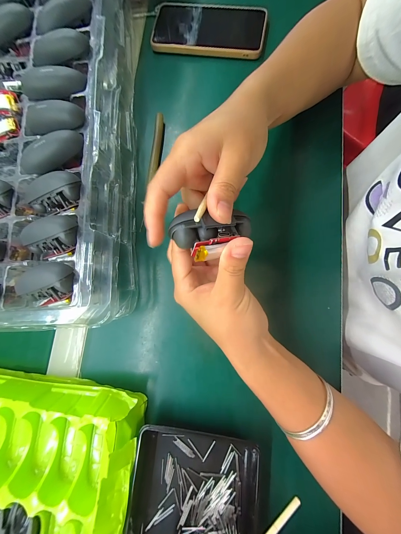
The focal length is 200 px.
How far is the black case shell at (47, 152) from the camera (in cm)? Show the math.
Edge pixels: (20, 161), (83, 142)
Actual size ≈ 6.4 cm
Size in the image = sqrt((83 - 20)^2 + (161 - 142)^2) = 66 px
Distance = focal length * actual size / size in the image = 200 * 6.4 / 66 = 19.4 cm
